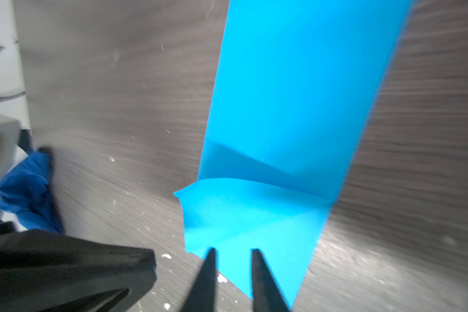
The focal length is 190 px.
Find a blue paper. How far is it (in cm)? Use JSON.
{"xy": [310, 34], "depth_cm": 10.5}
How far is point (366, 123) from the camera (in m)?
0.096
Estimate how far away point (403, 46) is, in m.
0.085
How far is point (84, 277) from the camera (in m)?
0.100
